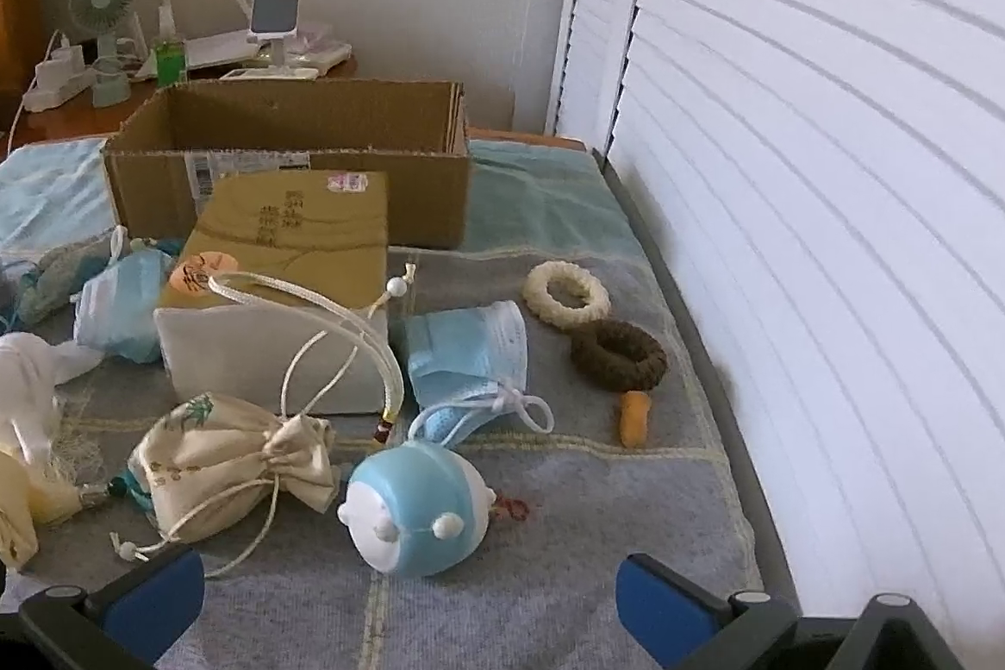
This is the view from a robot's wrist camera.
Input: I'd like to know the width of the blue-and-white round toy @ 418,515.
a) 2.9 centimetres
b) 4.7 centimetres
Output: b
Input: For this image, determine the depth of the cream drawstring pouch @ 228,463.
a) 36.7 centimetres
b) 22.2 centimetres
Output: b
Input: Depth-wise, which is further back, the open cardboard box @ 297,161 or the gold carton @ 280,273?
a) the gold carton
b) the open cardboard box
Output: b
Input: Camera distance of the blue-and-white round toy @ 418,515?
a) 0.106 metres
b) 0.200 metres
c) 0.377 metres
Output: b
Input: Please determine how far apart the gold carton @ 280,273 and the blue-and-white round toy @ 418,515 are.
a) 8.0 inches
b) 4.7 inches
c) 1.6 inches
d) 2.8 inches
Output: b
